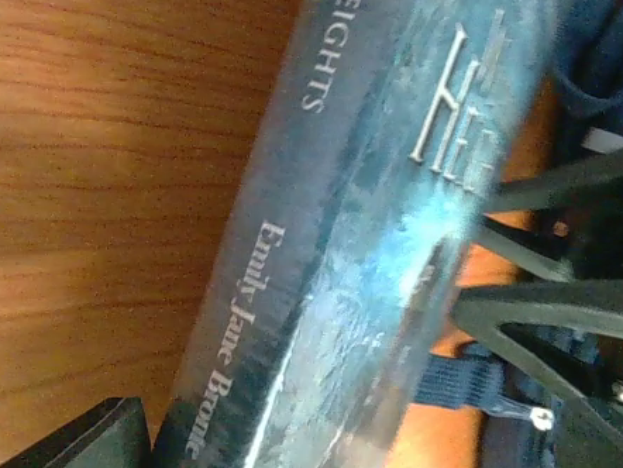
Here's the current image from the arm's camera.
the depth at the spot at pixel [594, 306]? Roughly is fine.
17 cm
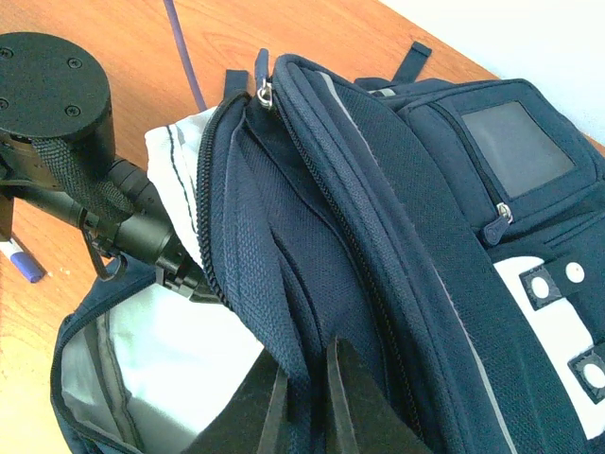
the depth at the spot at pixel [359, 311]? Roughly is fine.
11 cm
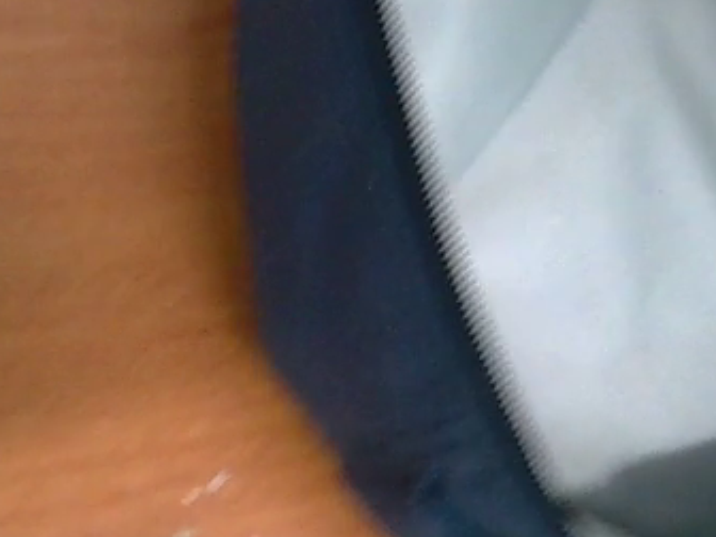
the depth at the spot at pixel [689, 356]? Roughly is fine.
24 cm
